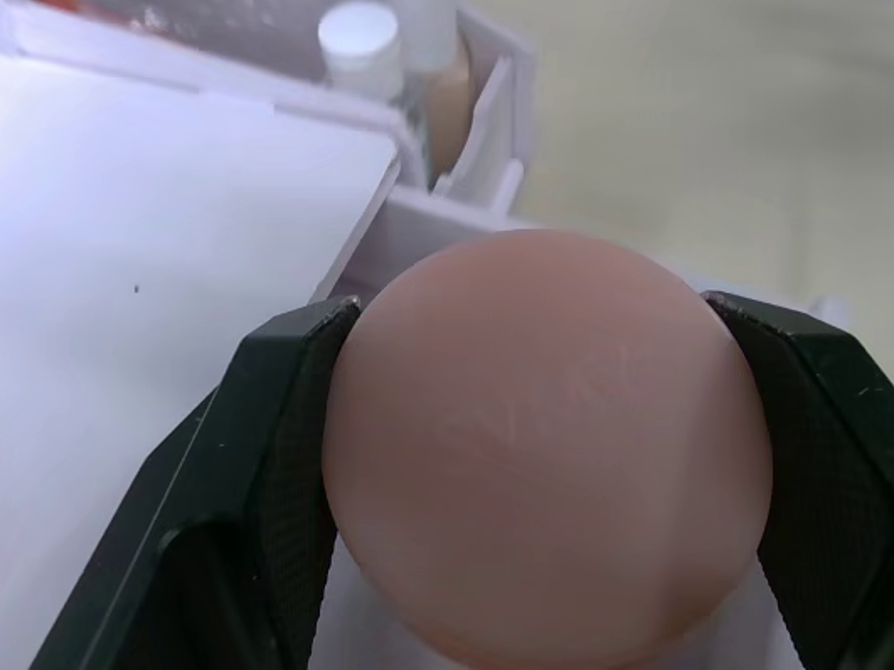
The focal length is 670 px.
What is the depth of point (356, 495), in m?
0.072
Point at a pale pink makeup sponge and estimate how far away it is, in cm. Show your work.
Position in the image: (548, 455)
Edges: (325, 450), (768, 450)
Span in pixels = 768 - 325 = 443 px
Physical span: about 5.1 cm
Depth = focal length * physical span / span in pixels = 670 * 5.1 / 443 = 7.7 cm
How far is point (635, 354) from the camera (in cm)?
7.6
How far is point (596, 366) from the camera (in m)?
0.075
